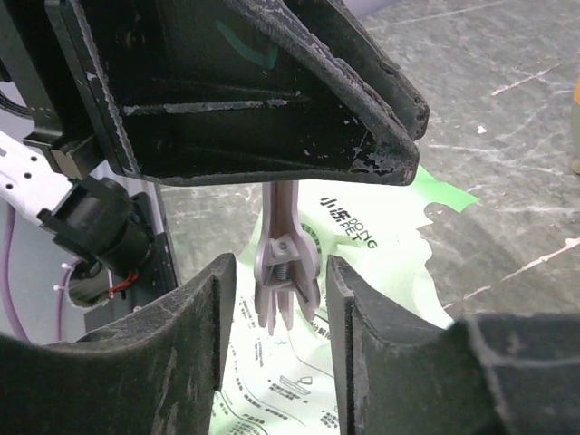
the surface at [307, 120] or the surface at [118, 309] farther away:
surface at [118, 309]
range the surface at [530, 47] to the surface at [145, 72] (m):
0.627
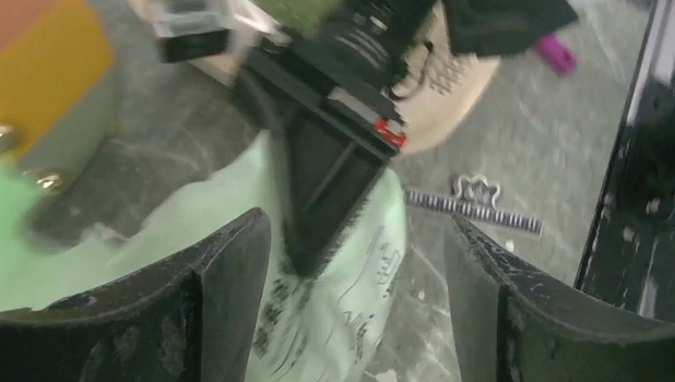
the surface at [204, 122] or the surface at [624, 332] farther away:
surface at [204, 122]
range the surface at [624, 332] to the surface at [204, 122] (m):
0.486
